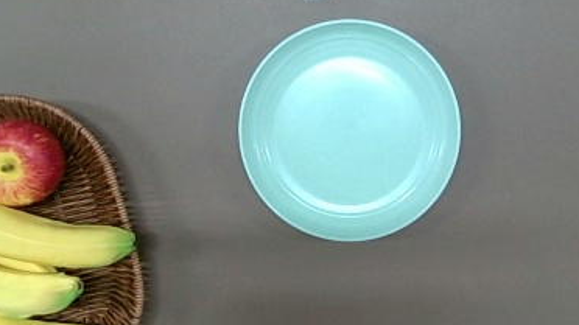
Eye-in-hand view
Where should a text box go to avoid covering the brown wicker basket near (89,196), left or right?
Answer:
Right.
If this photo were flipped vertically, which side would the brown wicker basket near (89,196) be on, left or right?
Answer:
Left.
